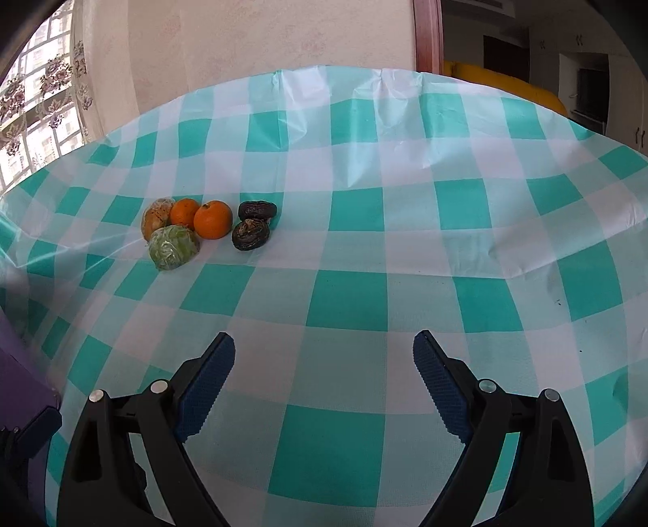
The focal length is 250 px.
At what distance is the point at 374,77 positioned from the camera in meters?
0.23

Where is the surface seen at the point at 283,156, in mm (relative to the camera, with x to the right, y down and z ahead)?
(-53, -141, 288)

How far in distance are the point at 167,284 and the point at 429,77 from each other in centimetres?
37.1

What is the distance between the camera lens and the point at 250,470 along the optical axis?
0.10 m

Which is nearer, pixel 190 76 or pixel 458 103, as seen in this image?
pixel 458 103

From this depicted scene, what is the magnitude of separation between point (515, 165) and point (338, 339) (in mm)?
267

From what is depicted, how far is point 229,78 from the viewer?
602 millimetres

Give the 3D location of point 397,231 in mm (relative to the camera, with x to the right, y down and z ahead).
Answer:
(70, -38, 239)

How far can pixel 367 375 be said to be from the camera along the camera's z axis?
14.1 centimetres

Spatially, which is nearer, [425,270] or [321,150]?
[425,270]

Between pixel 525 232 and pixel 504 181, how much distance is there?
2.52 inches

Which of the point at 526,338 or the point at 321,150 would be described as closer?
the point at 526,338

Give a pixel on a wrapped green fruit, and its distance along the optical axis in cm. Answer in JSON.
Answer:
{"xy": [173, 247], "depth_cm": 22.1}

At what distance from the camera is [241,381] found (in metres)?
0.14

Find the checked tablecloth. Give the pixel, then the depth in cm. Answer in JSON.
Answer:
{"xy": [348, 296], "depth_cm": 18.8}

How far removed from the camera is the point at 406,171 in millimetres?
255

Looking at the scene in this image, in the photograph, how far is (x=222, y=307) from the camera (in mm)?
188

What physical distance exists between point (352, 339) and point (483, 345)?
0.310 ft

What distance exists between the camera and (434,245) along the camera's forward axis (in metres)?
0.22
